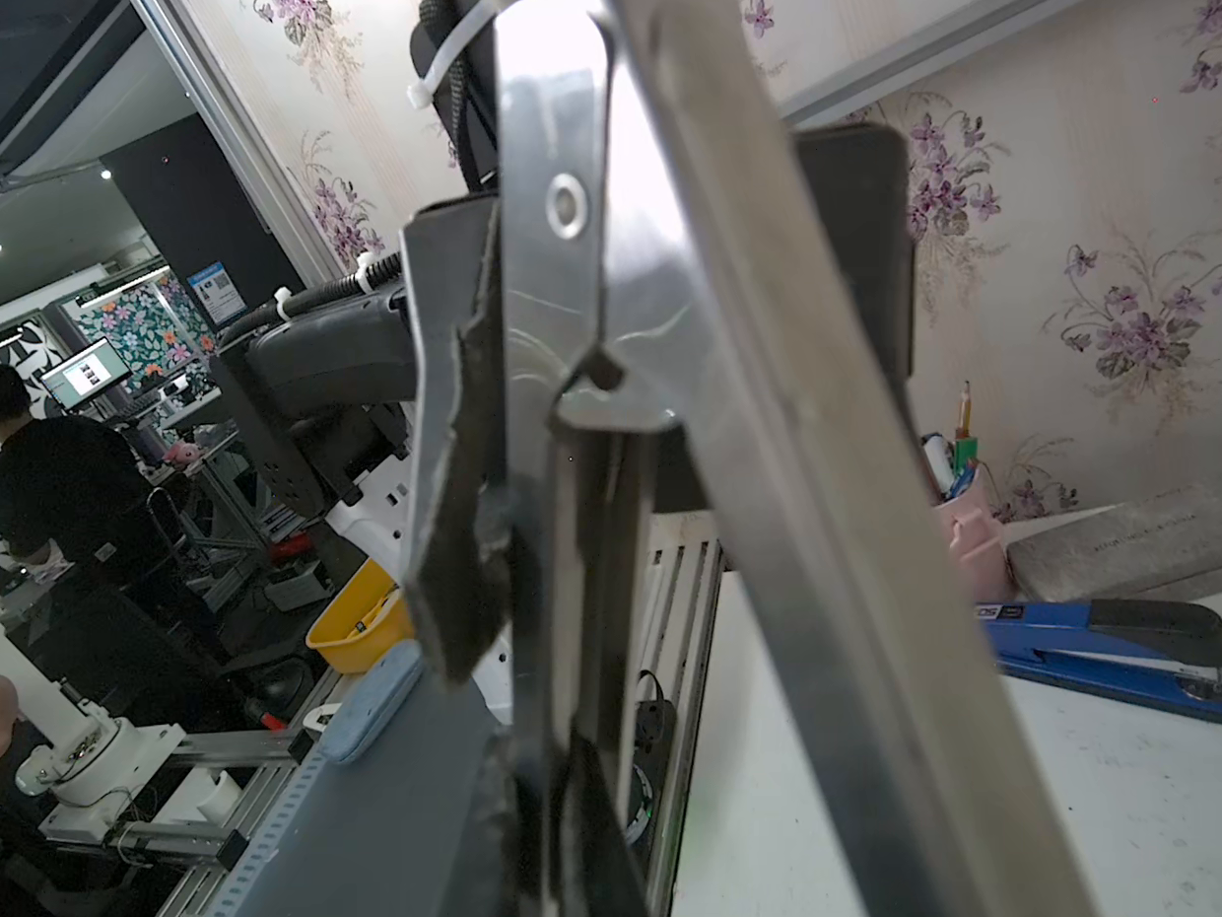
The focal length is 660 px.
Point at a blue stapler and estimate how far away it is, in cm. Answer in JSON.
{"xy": [1133, 651], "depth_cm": 41.9}
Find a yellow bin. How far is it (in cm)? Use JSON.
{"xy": [351, 651], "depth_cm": 86.7}
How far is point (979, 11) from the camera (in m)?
0.47
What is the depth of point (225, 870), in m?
0.73
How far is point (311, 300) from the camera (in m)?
0.38
